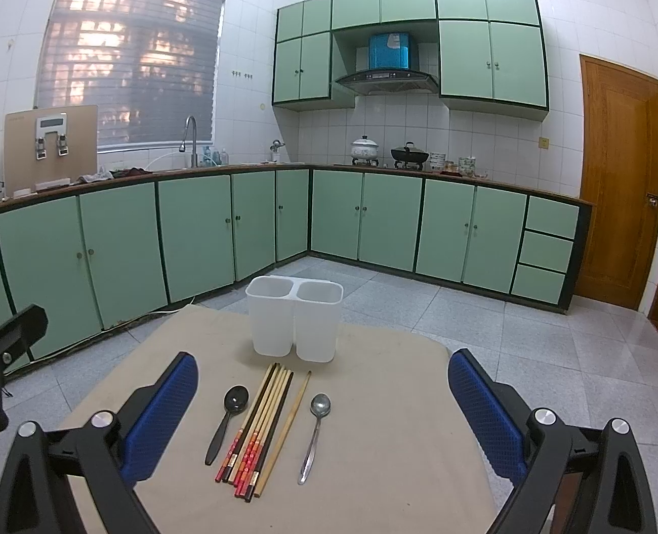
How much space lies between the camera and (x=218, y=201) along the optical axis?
1713 mm

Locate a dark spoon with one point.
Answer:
[235, 399]

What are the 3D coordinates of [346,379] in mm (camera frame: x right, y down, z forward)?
(29, 177, 467)

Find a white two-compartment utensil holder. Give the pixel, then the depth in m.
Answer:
(295, 320), 0.484 m

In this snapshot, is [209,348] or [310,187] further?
[310,187]

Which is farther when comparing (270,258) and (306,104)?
(306,104)

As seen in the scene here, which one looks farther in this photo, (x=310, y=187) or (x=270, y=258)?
(x=310, y=187)

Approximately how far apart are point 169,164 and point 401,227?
173.4cm

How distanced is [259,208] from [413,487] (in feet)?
6.412

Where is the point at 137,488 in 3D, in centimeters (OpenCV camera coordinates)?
(-21.4, 25.2, 23.3)

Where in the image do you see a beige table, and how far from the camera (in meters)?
[384,475], 0.295 meters

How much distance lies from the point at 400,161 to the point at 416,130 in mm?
430

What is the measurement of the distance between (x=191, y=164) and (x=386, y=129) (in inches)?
66.61

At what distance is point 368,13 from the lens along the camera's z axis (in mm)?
1863

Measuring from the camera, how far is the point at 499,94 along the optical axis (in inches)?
63.64

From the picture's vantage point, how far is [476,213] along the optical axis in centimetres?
187.5

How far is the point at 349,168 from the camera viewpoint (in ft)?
7.506

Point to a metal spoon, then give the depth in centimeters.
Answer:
(316, 434), 35.6 centimeters

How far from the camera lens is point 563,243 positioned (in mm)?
1587

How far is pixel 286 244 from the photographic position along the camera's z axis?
2.405 meters

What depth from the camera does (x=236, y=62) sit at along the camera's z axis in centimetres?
211.8
